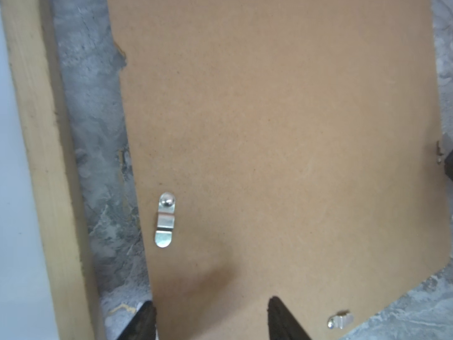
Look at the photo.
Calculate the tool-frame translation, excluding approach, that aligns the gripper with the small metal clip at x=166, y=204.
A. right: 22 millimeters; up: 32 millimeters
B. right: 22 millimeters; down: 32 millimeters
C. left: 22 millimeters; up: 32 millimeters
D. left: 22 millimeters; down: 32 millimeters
C.

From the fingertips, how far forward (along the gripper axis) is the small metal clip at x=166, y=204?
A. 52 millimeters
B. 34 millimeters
B.

